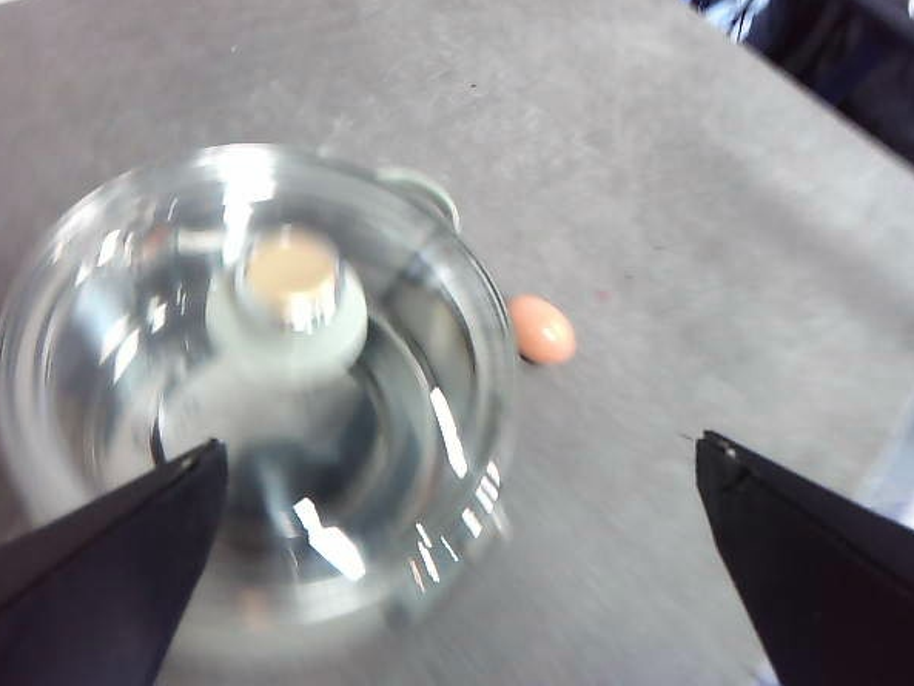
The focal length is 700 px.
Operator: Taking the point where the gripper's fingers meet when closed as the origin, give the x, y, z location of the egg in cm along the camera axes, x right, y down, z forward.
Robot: 6.2, -1.6, 38.5
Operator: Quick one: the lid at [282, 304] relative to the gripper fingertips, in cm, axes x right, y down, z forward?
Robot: -7.5, -3.2, 16.0
